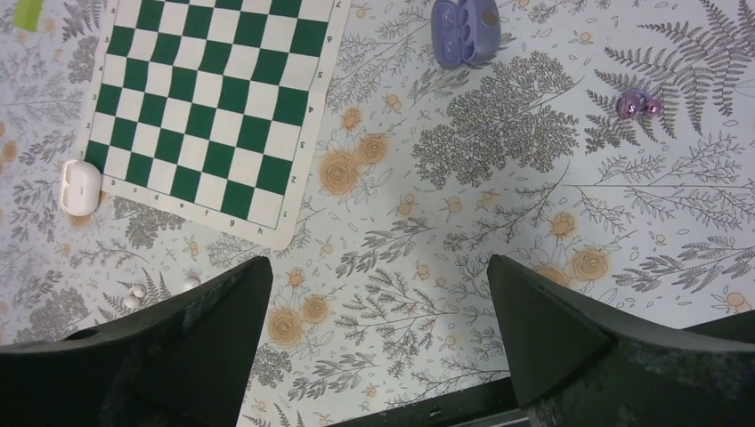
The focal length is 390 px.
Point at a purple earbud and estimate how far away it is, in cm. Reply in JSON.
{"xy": [630, 106], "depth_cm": 30.4}
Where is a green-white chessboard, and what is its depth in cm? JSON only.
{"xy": [213, 67], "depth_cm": 43.3}
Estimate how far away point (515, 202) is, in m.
0.340
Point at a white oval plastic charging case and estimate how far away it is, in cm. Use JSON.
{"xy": [82, 178], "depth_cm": 45.8}
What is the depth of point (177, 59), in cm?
44.8
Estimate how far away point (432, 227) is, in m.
0.361
